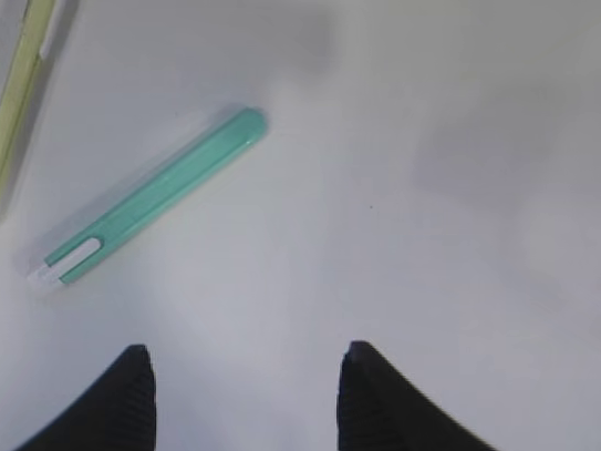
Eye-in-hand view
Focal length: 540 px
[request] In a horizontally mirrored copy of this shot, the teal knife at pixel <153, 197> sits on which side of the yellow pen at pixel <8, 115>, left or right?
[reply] Left.
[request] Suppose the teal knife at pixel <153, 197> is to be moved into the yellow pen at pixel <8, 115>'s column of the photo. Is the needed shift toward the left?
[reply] Yes.
